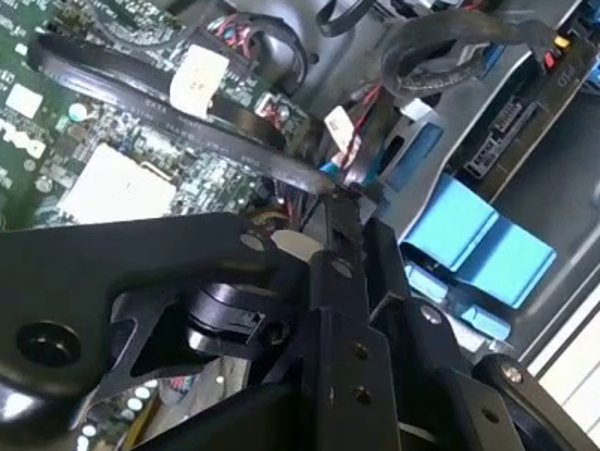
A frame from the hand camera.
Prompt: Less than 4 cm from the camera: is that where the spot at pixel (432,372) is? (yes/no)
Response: no

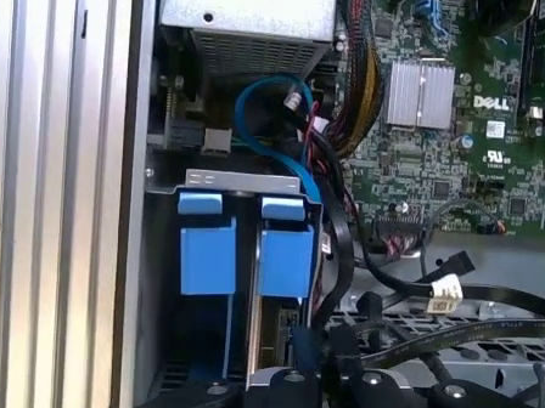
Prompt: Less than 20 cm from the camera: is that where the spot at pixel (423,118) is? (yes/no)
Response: no

